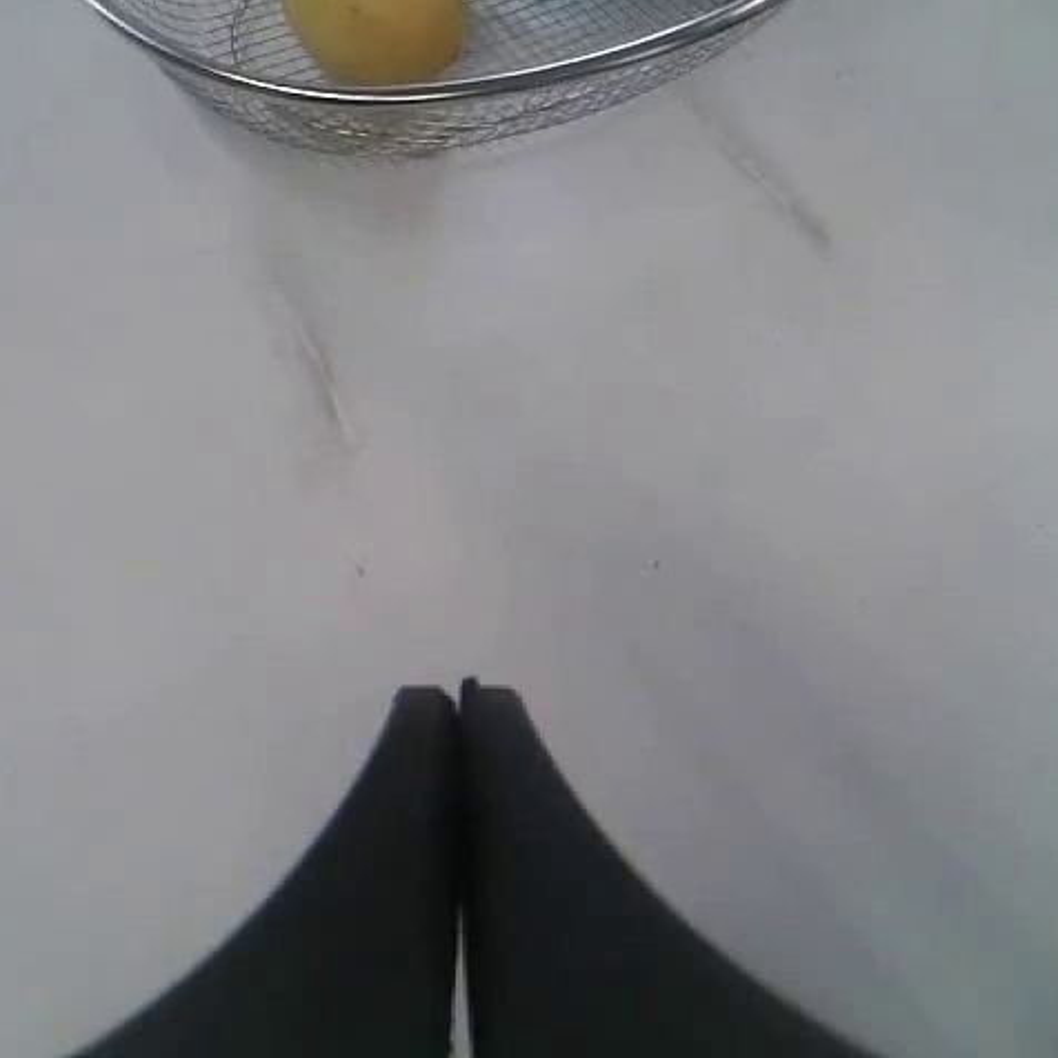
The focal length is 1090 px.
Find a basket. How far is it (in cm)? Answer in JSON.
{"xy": [258, 85], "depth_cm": 31.2}
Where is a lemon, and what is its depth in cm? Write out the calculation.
Location: (372, 36)
Edges: (301, 38), (463, 38)
Apparent size = 463 - 301 = 162 px
Real size ≈ 5.4 cm
Depth = focal length · real size / apparent size = 1090 · 5.4 / 162 = 36.3 cm
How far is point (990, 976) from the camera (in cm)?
25.4
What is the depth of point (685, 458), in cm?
32.7
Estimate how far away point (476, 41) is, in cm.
41.4
